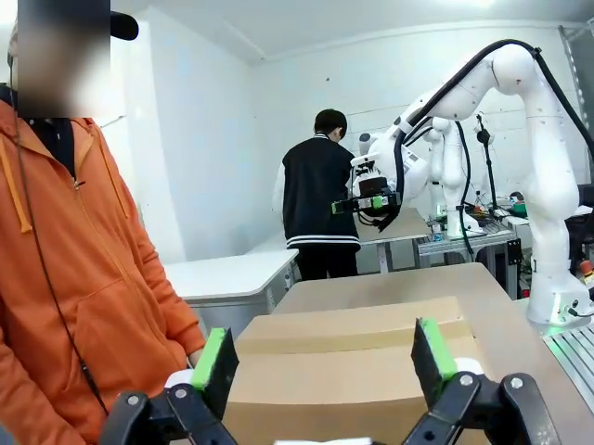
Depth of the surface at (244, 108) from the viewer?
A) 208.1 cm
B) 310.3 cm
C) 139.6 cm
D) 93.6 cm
B
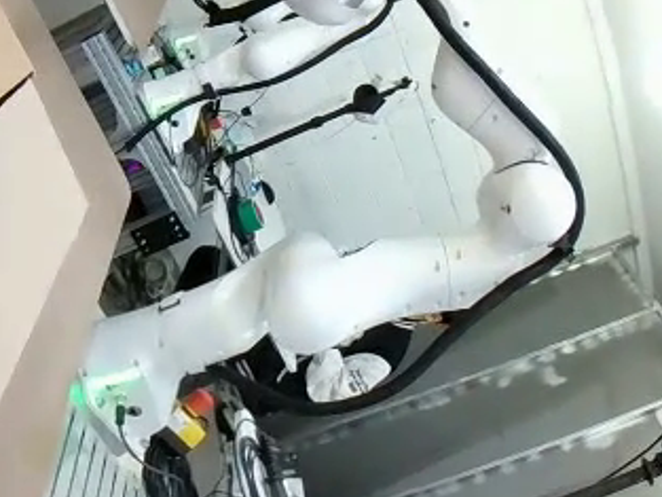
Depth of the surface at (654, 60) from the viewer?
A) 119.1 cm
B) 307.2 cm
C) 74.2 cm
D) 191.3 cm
B
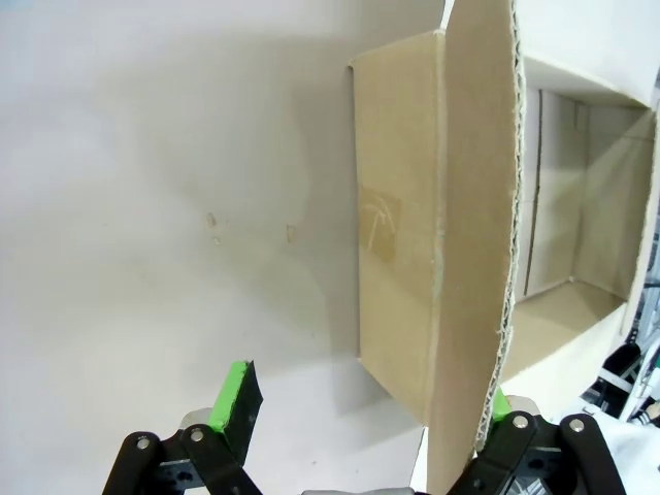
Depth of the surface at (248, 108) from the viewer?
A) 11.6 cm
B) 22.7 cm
B
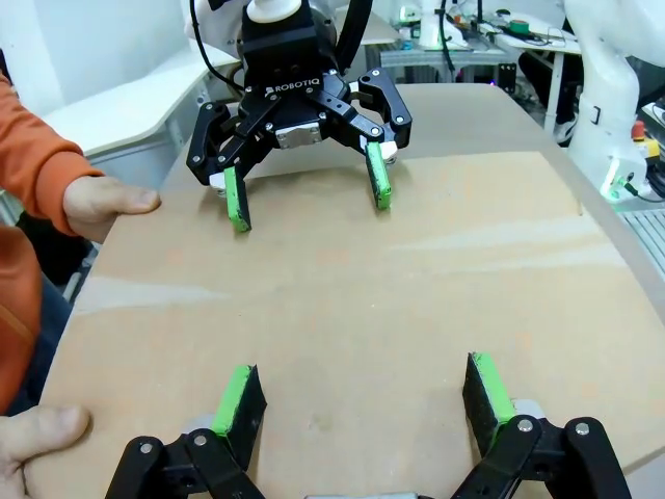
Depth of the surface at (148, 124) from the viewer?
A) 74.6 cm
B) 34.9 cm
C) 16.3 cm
A
